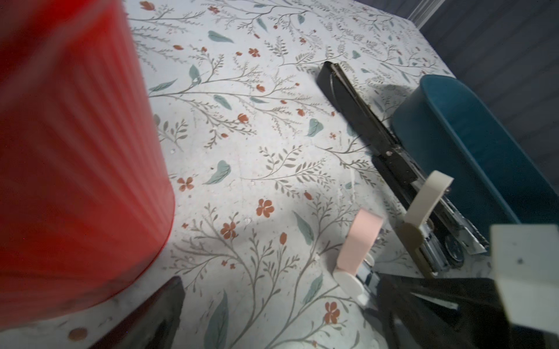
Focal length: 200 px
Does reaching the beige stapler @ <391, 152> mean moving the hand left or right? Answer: right
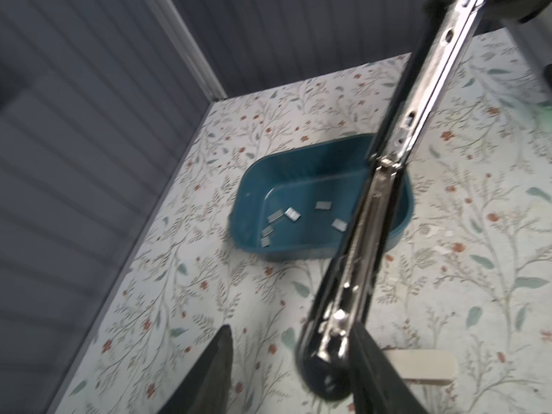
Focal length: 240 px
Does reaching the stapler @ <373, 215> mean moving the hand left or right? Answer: right
